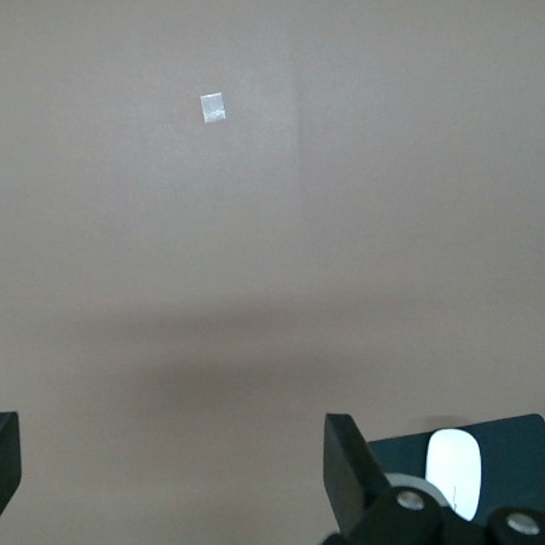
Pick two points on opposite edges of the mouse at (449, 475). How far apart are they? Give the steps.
Actual size ≈ 6.2 cm
Endpoints: (425, 475), (481, 475)
Apparent size = 481 - 425 = 56 px
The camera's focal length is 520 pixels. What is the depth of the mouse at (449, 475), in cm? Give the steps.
Distance from the camera = focal length * actual size / apparent size = 520 * 6.2 / 56 = 57.6 cm
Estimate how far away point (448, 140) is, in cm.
56.1
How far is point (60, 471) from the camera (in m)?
0.61
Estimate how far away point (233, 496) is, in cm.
60.3
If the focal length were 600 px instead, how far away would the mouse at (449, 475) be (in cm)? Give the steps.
Distance from the camera = focal length * actual size / apparent size = 600 * 6.2 / 56 = 66.4 cm
